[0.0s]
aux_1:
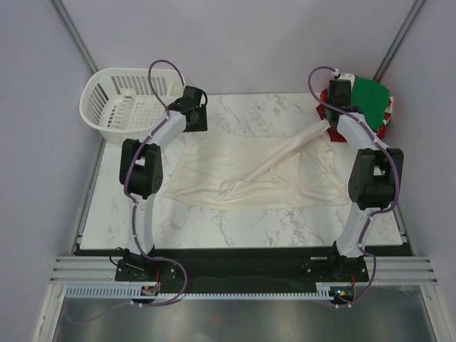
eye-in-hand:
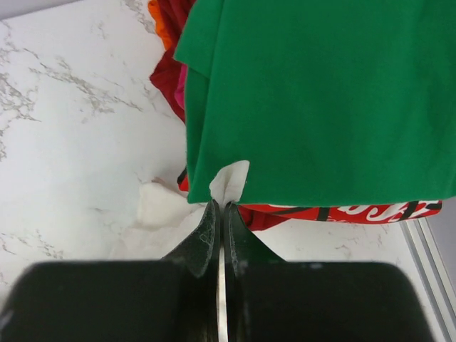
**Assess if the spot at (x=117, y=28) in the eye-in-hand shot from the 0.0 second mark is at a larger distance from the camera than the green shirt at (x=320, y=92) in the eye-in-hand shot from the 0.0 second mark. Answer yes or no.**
yes

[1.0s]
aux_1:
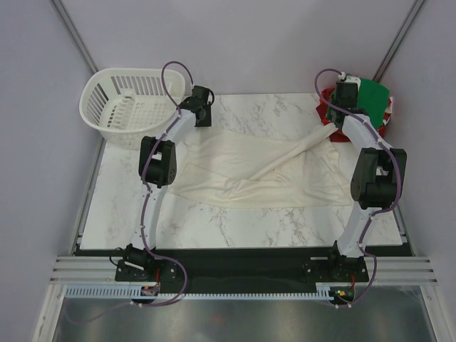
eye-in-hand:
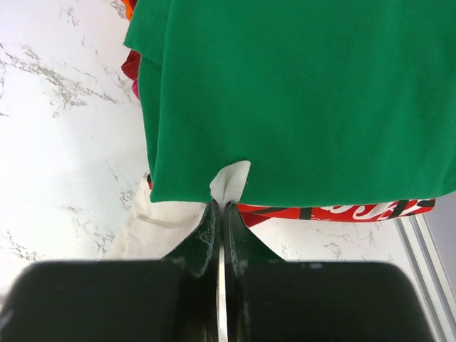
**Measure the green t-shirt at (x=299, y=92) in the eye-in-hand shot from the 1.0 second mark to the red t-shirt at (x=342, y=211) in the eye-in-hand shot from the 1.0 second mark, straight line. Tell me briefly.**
Approximately 4.2 inches.

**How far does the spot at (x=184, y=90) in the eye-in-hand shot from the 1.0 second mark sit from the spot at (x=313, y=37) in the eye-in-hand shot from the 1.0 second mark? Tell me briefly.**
2.6 inches or so.

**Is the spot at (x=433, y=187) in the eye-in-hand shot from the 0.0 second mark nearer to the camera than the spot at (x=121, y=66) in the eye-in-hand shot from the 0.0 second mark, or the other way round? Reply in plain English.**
The spot at (x=433, y=187) in the eye-in-hand shot from the 0.0 second mark, it seems.

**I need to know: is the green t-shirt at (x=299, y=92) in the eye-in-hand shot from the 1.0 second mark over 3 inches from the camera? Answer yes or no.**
yes

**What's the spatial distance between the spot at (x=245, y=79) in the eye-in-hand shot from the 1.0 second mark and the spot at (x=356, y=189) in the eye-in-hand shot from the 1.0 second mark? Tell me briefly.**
Straight line: 3.7 inches.

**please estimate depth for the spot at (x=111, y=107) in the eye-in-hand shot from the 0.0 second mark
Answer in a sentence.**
The depth is 11.2 inches.

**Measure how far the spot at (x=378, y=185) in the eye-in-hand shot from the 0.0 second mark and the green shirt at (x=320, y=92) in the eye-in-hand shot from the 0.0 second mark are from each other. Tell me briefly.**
Around 3.0 inches, point to point.

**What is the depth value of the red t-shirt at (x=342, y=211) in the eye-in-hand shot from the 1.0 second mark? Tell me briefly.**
Roughly 8.1 inches.

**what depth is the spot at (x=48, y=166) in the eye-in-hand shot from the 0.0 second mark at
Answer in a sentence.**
I'd estimate 10.7 inches.

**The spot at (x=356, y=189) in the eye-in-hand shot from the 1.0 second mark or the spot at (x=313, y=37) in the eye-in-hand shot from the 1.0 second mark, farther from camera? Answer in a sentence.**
It's the spot at (x=356, y=189) in the eye-in-hand shot from the 1.0 second mark.

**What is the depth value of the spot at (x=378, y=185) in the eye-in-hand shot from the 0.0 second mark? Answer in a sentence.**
The spot at (x=378, y=185) in the eye-in-hand shot from the 0.0 second mark sits about 7.2 inches away.

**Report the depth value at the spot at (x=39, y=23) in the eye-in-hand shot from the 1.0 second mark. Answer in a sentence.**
That's 10.5 inches.

